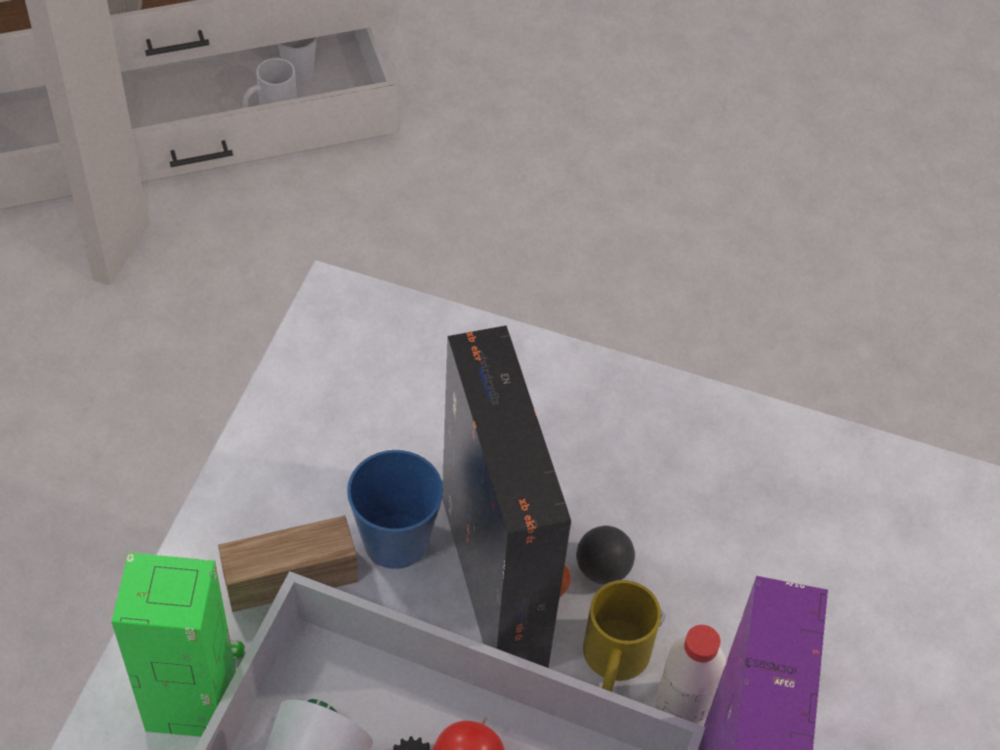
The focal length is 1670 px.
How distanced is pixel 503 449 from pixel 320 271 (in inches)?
20.56

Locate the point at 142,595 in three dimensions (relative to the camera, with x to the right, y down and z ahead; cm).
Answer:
(-29.0, 17.8, 135.1)

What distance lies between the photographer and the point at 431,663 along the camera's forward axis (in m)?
1.55

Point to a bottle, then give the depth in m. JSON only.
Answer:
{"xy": [691, 675], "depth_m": 1.453}

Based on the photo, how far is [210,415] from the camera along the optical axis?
2.67 metres

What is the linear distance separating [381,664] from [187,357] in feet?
4.21

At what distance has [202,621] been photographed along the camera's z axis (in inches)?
52.77

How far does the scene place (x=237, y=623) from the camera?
62.11 inches

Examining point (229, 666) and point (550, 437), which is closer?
point (229, 666)

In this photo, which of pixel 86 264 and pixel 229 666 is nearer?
pixel 229 666

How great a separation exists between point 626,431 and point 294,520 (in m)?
0.35

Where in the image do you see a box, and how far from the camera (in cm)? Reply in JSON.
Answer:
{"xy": [174, 641], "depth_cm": 135.5}

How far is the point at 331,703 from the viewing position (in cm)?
153.1

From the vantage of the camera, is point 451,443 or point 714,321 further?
point 714,321

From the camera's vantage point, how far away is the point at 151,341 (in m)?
2.75

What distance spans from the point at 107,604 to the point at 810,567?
1.22 m

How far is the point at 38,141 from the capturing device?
2991 millimetres

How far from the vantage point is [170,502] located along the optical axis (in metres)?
2.58

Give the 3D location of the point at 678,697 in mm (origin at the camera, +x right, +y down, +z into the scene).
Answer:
(159, 287, 1484)
